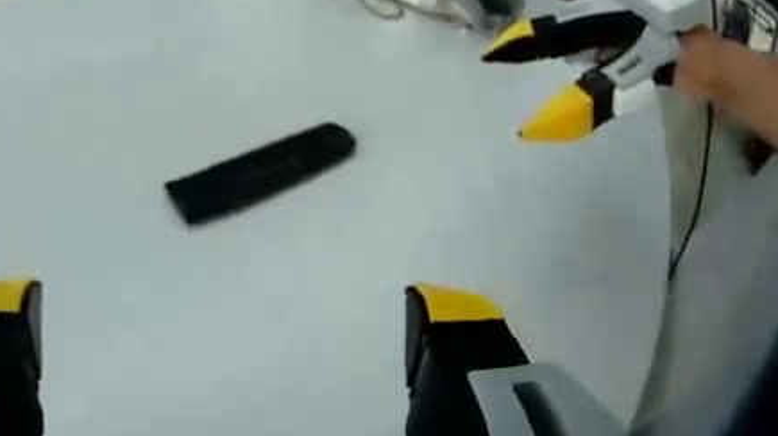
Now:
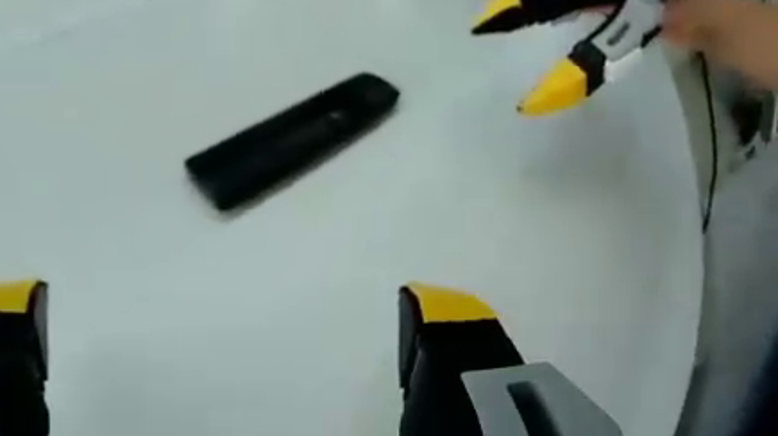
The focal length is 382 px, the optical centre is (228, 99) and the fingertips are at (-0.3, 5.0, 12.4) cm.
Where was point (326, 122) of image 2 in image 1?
[285, 165]
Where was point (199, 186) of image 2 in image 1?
[175, 208]
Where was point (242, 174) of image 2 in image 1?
[211, 199]
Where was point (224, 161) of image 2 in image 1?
[196, 187]
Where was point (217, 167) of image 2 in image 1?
[188, 191]
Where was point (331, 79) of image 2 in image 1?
[304, 126]
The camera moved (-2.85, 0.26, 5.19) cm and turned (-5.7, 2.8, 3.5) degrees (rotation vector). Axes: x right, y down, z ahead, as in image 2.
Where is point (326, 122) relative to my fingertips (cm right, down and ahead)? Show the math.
In image 1: (285, 165)
Lens distortion: small
Without the rotation = (285, 165) rotated by (5.7, -2.8, -3.5) degrees = (268, 123)
Parallax in x = 268 − 326 = -58 px
Pixels from centre = 268 − 228 = 40 px
Depth = (focal length × move right − pixels from centre × move ahead) / parallax = (382 × (-2.85) − 40 × 5.19) / (-58) = (-1088.7 − 207.6) / (-58) = -1296.3 / (-58) = 22.3 cm
Right of the camera ≈ 5.9 cm
Down from the camera ≈ 1.4 cm
Offset = (right, down, depth) − fingertips = (5.9, 1.4, 22.3) − (-0.3, 5.0, 12.4) = (6.2, -3.6, 9.9) cm
Would closing now pinch that exact spot? no
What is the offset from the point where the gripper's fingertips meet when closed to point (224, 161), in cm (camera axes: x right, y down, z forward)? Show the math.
In image 1: (196, 187)
Lens distortion: small
Without the rotation = (196, 187) rotated by (5.7, -2.8, -3.5) degrees = (182, 150)
Parallax in x = 182 − 224 = -42 px
Pixels from centre = 182 − 228 = -46 px
Depth = (focal length × move right − pixels from centre × move ahead) / parallax = (382 × (-2.85) − (-46) × 5.19) / (-42) = (-1088.7 − (-238.74)) / (-42) = -849.96 / (-42) = 20.2 cm
Right of the camera = (x − centre x) × depth / focal length = (224 − 228) × 20.2 / 382 = -0.2 cm
Down from the camera = (y − centre y) × depth / focal length = (161 − 99) × 20.2 / 382 = 3.3 cm
Offset = (right, down, depth) − fingertips = (-0.2, 3.3, 20.2) − (-0.3, 5.0, 12.4) = (0.1, -1.7, 7.8) cm
Would closing now pinch that exact spot? no
